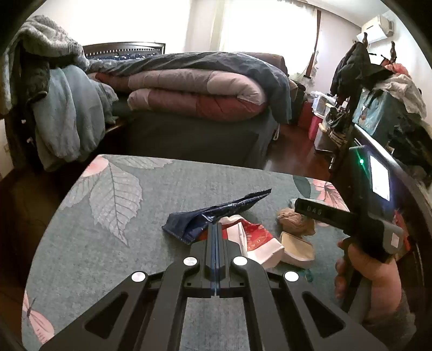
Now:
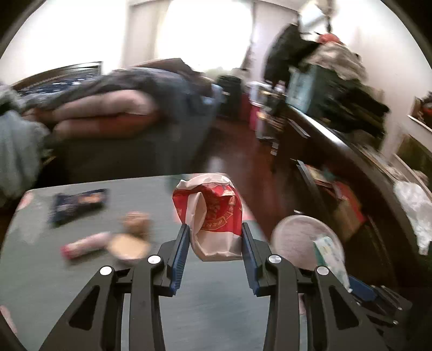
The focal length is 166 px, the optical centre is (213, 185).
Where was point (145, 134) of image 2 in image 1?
[249, 124]
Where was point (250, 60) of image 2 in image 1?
[314, 68]
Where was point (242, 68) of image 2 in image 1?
[306, 75]
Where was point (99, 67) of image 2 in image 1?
[162, 48]
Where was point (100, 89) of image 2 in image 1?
[201, 65]
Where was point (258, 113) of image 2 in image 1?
[320, 125]
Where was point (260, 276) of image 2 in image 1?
on the gripper
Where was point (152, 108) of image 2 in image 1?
[263, 99]
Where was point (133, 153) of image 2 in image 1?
[232, 140]
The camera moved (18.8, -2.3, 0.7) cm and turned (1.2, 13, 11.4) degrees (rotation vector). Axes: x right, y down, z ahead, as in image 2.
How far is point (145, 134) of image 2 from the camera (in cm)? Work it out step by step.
Match in image 1: (249, 124)
Lens distortion: too large to triangulate
Depth ≈ 50.1 cm
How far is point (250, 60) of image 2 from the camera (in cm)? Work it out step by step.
Match in image 1: (314, 68)
Lens distortion: too large to triangulate
Depth ≈ 219.3 cm
